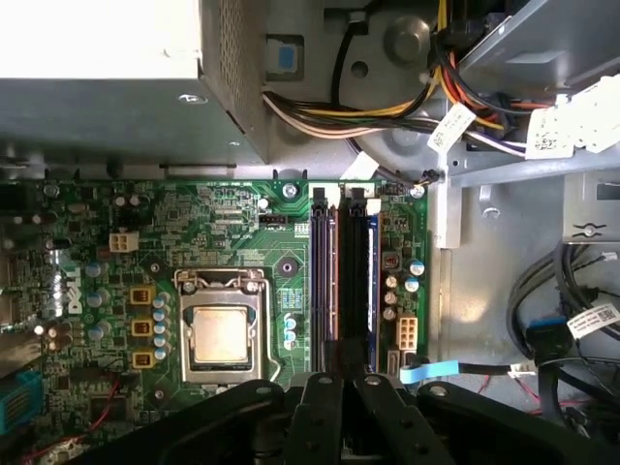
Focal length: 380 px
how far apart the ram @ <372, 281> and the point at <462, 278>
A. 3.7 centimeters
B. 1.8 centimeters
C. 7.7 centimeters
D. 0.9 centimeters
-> C.
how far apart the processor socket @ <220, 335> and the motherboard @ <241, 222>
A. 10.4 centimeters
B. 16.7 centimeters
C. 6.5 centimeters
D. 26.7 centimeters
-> C.
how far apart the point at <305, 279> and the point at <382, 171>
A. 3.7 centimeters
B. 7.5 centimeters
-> B.
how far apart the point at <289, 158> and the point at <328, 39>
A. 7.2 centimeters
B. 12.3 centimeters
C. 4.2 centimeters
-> A.
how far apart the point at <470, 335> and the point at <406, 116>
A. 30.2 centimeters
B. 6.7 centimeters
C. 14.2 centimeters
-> C.
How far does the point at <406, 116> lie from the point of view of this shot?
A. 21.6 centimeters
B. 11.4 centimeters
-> A.
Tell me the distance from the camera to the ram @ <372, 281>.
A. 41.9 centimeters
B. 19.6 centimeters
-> B.
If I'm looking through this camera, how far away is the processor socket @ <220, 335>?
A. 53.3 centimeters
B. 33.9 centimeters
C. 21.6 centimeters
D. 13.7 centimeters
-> C.
